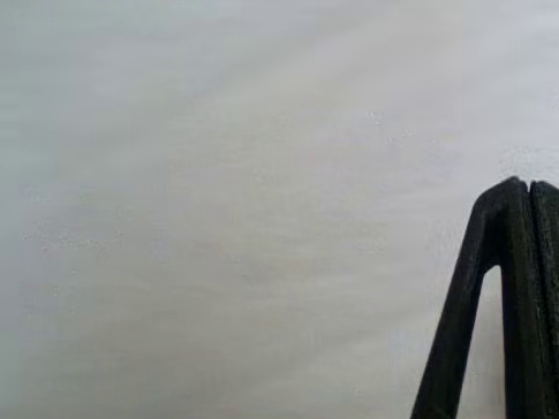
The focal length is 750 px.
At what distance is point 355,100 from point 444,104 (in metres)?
0.055

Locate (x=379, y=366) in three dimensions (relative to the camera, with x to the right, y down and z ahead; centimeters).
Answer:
(7.5, 11.9, 56.5)

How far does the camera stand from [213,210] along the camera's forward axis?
522mm

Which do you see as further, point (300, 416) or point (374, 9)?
point (300, 416)

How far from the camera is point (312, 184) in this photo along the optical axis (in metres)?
0.502

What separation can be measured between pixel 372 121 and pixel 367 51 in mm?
45

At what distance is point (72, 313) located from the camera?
22.70 inches

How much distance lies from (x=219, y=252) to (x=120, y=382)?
0.468 ft

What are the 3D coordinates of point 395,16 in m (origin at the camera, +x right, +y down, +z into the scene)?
(0.068, -0.114, 0.442)

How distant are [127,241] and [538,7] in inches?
12.25

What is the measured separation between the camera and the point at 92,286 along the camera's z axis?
0.564 metres

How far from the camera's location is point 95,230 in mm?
543

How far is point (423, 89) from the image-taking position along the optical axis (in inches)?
18.10

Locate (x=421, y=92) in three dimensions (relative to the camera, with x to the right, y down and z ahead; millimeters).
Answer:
(87, -73, 461)

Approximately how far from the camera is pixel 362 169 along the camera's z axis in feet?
1.613

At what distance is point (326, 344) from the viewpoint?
562 millimetres

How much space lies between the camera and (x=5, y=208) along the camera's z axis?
544mm

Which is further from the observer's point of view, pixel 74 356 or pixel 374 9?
pixel 74 356

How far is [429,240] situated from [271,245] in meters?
0.108

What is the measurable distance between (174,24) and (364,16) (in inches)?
4.36
